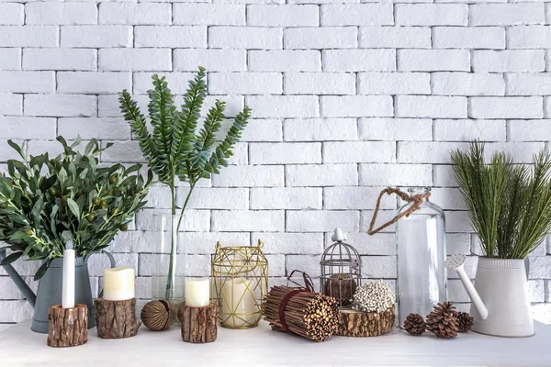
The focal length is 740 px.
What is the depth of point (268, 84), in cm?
180.5
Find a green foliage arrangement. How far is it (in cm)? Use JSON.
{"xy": [182, 140], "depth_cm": 167.7}
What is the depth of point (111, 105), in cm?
180.0
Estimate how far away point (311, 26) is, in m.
1.807
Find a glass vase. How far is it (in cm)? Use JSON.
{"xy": [420, 258], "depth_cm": 164.9}
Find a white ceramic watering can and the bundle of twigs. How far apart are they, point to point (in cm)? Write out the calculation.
White ceramic watering can: at (497, 295), depth ~ 158.1 cm
Bundle of twigs: at (301, 313), depth ~ 152.3 cm
Difference across the image ~ 42.2 cm
Depth difference = 158.1 - 152.3 = 5.8 cm
Total distance = sqrt(difference across the image**2 + depth difference**2) = sqrt(42.2**2 + 5.8**2) = 42.6 cm
